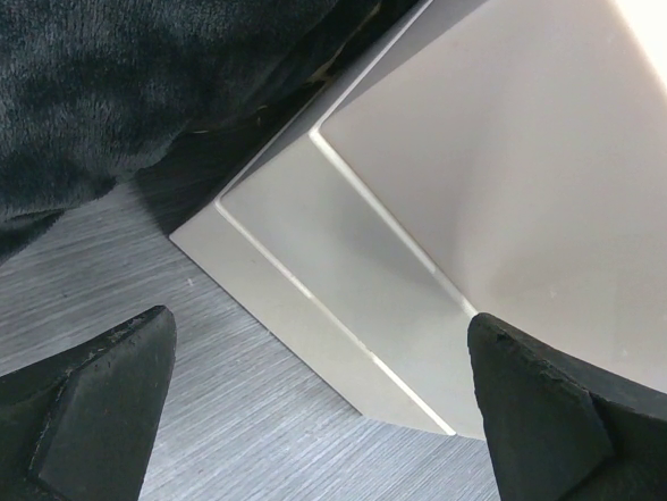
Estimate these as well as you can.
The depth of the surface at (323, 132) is 136 millimeters.
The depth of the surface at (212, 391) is 270 millimeters.
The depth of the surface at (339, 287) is 197 millimeters.
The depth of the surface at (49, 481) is 80 millimeters.
